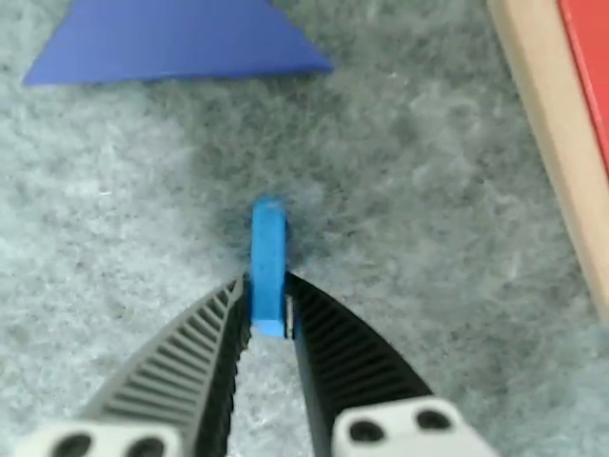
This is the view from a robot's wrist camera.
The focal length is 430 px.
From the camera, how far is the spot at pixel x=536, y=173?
about 121 millimeters
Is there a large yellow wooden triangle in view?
no
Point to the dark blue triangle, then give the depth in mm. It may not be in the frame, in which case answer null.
x=172, y=39, 98 millimeters
